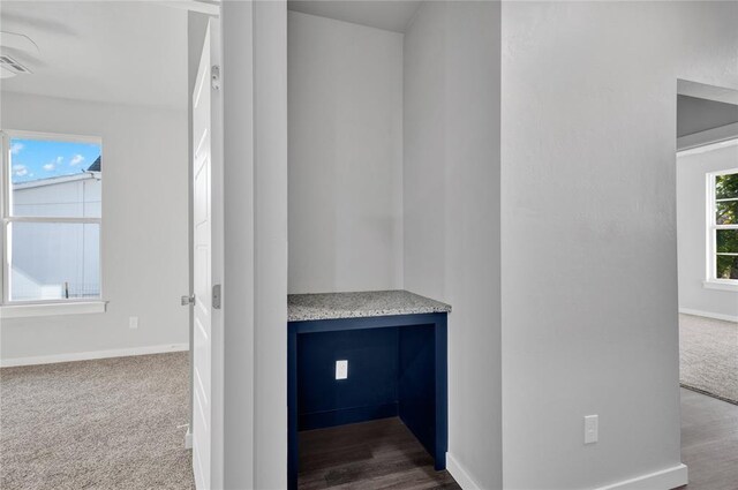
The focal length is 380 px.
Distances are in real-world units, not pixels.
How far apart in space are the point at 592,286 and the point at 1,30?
3.92 meters

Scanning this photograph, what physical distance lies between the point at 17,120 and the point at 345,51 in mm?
3358

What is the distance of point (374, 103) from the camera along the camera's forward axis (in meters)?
2.48

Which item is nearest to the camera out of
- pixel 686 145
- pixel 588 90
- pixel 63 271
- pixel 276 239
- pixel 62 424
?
pixel 276 239

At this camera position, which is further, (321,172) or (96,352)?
(96,352)

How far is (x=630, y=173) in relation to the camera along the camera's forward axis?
171 cm

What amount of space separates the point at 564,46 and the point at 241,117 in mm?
1367

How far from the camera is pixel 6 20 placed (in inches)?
95.2

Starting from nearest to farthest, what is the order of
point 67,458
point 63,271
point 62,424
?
point 67,458 → point 62,424 → point 63,271

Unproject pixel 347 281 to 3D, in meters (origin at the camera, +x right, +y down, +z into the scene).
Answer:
(-0.14, 0.24, 2.41)

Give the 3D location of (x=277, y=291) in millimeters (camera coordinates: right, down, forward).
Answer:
(-338, 170, 1384)

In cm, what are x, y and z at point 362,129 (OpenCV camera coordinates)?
(-4, -75, 245)

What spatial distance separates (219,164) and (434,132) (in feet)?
4.12

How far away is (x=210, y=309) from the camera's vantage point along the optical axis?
4.37 feet

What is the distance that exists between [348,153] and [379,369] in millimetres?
1408

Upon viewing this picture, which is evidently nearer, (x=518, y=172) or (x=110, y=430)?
(x=518, y=172)

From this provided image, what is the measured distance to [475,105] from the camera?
1.69 metres

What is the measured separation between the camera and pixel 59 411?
263 cm

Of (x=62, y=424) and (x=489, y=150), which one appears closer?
(x=489, y=150)

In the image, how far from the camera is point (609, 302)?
168 centimetres

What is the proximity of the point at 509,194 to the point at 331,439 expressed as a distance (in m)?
1.72

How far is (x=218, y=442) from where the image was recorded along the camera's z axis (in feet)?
4.21

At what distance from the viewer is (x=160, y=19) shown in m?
2.44
